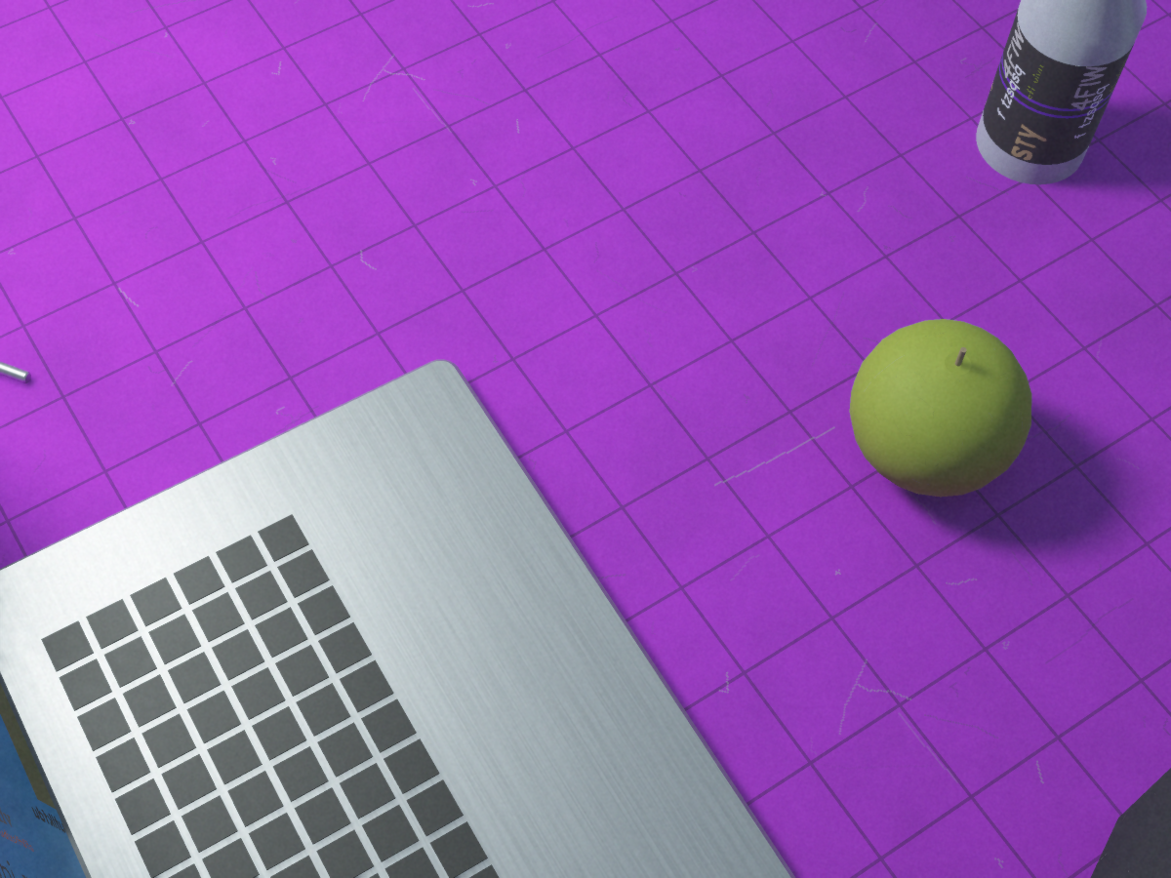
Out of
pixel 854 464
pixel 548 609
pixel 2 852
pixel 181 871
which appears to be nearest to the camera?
pixel 2 852

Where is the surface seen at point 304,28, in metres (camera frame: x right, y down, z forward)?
(-0.145, -0.213, 0.819)

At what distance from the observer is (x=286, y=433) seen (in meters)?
0.68

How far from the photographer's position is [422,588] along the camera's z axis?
0.65 meters

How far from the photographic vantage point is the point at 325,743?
2.012 ft

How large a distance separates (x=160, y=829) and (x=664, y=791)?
191 millimetres

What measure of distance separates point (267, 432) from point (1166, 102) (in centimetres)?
47.8

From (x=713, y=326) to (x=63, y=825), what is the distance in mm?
350

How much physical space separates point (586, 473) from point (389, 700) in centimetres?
13.5

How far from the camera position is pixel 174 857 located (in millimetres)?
590

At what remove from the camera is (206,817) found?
59.8cm

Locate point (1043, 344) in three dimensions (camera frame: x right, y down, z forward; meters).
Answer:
(0.211, -0.043, 0.727)

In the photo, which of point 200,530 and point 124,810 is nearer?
point 124,810

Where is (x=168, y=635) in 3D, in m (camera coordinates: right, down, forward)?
(-0.168, 0.079, 0.635)

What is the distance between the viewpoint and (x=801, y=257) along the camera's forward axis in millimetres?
750

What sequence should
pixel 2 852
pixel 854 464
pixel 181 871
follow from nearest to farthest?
pixel 2 852, pixel 181 871, pixel 854 464

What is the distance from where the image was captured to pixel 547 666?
2.072 ft

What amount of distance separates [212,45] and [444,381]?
0.811 feet

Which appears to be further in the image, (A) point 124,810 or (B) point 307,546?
(B) point 307,546

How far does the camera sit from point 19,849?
1.722ft

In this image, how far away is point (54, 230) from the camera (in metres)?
0.75

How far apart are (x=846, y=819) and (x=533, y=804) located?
0.12 meters
